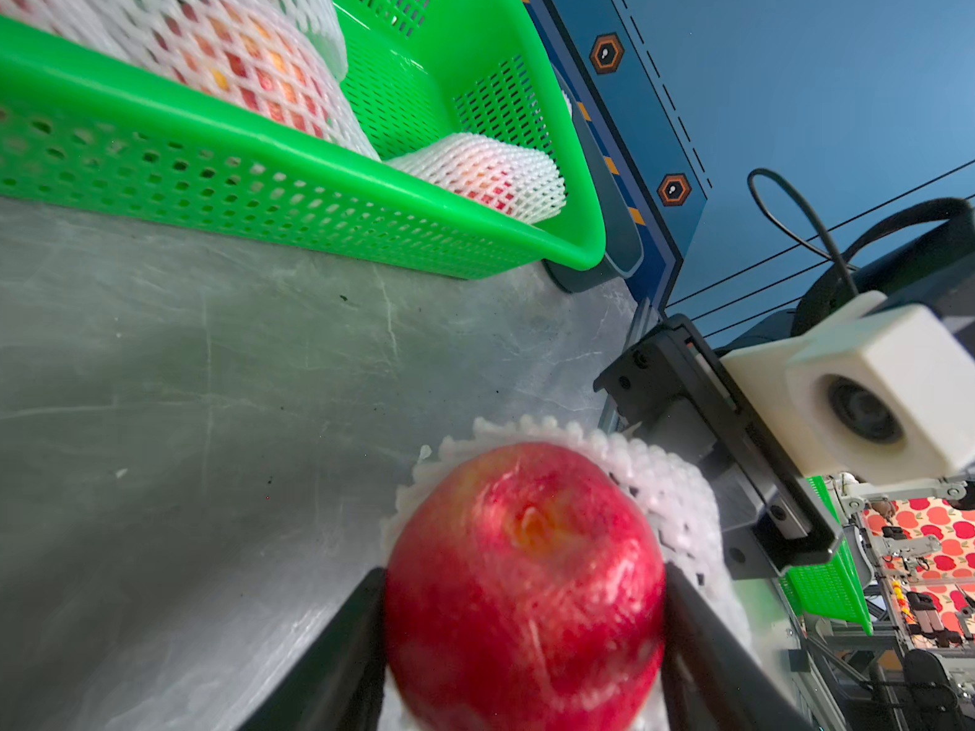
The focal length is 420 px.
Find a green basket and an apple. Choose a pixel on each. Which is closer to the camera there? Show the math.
Green basket: at (470, 51), depth ≈ 35.4 cm
Apple: at (527, 572), depth ≈ 7.3 cm
Compare the depths: 7.3 < 35.4
Answer: apple
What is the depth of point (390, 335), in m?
0.247
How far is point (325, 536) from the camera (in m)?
0.182
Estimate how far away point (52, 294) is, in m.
0.140
